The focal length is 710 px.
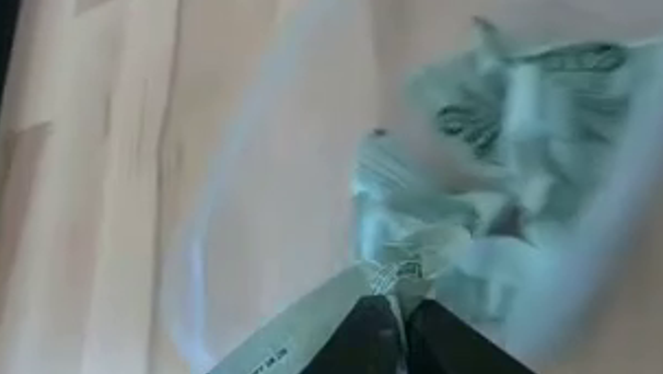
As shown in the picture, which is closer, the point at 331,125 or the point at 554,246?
the point at 554,246

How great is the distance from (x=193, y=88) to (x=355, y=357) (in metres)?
0.212

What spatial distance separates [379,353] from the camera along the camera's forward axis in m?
0.085

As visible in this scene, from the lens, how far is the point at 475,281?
16.7 cm

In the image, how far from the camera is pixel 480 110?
0.185 m

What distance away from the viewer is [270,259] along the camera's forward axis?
229mm

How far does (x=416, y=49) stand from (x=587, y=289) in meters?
0.092

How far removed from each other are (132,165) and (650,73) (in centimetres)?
19.7

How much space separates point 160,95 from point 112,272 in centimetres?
7.4

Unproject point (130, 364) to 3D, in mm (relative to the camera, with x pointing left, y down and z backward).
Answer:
(72, 64, -253)

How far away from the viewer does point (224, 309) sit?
23.4 cm

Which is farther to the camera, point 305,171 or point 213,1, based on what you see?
point 213,1

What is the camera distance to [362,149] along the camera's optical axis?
0.200 metres

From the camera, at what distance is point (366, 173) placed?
195 millimetres

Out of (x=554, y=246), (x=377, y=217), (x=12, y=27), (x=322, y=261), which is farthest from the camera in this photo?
(x=12, y=27)

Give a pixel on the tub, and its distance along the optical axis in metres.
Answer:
(659, 134), 0.166 metres

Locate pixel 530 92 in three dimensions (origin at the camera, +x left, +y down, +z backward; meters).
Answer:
(-0.046, -0.022, -0.165)

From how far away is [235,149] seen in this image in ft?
0.832
